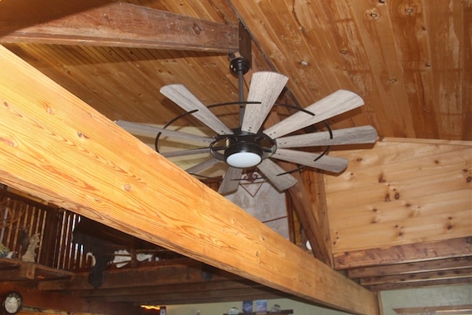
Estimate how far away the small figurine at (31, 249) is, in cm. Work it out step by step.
Edges: (36, 233), (28, 262)
True span ≈ 37.6 cm
Apparent span = √((36 − 28)² + (262 − 233)²) = 30 px
Focal length ≈ 450 px
Depth = focal length × true span / apparent span = 450 × 37.6 / 30 = 564.0 cm
